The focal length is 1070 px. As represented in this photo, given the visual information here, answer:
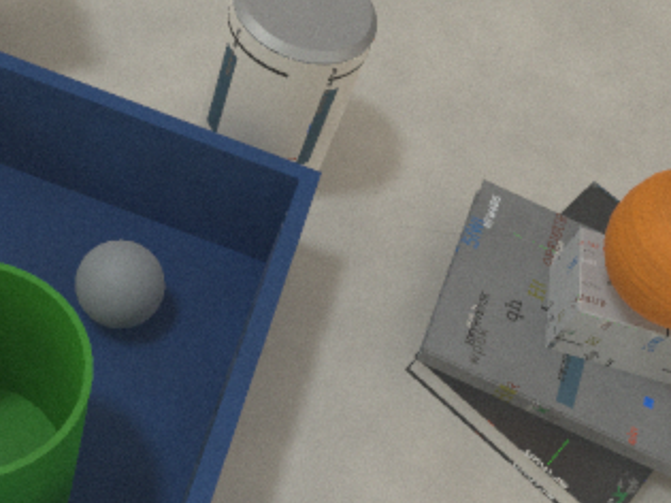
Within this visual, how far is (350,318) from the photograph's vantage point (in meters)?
0.570

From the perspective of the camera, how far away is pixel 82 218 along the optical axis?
555 millimetres

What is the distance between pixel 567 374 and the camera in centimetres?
55.6

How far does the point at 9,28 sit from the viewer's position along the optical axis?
619mm

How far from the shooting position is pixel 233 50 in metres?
0.535

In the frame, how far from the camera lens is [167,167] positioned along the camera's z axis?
531 millimetres

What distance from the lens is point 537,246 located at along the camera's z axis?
600 mm

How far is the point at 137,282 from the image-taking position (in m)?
0.496
